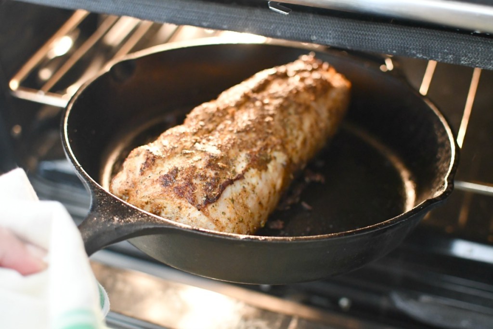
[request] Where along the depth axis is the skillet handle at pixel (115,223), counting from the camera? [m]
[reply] 0.42 metres or so.
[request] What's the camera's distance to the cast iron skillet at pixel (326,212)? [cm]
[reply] It's about 56 centimetres away.
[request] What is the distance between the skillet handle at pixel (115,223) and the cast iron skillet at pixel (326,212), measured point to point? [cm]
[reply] Roughly 20 centimetres in a straight line.
